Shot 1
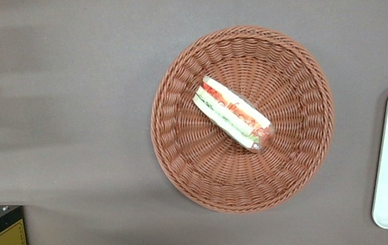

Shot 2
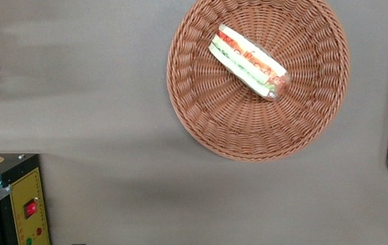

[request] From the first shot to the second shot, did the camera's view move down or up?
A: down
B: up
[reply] A
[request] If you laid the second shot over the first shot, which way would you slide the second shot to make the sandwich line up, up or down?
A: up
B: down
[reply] B
